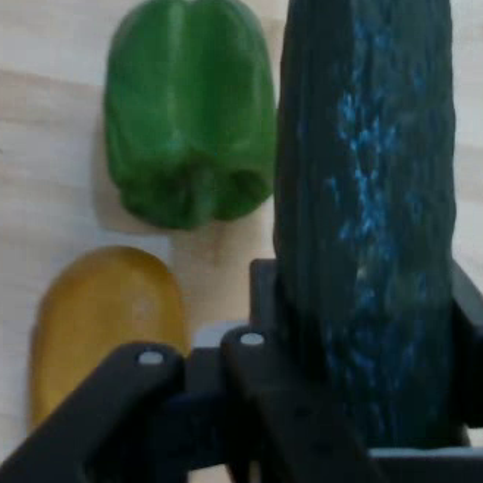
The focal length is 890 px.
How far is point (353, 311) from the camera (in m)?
0.14
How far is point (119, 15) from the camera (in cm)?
40.2
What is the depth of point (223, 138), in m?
0.31
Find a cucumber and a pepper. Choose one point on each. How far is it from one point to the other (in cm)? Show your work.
Cucumber: pixel (364, 184), depth ≈ 14.4 cm
Pepper: pixel (188, 107), depth ≈ 31.1 cm
Difference in the image plane ≈ 3.6 cm
Depth difference = 31.1 - 14.4 = 16.7 cm
Distance = √(difference in the image plane² + depth difference²) = √(3.6² + 16.7²) = 17.1 cm
